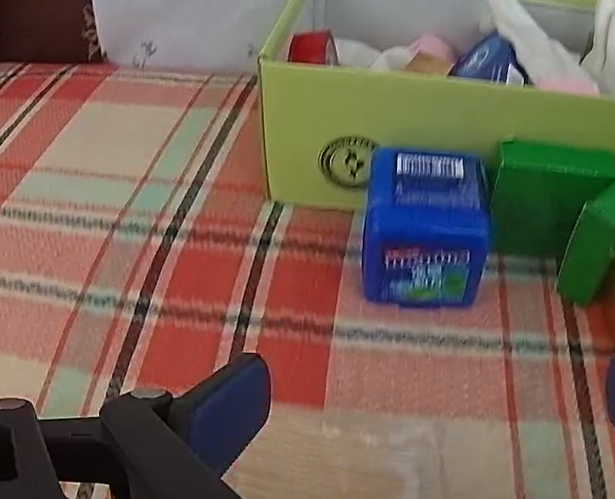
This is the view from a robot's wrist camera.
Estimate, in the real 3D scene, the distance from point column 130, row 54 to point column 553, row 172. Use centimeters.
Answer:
approx. 34.4 cm
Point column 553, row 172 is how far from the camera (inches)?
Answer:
approx. 11.1 in
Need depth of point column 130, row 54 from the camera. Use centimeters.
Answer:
approx. 47.7 cm
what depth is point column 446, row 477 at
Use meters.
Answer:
approx. 0.239 m
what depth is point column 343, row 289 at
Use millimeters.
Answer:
approx. 310 mm
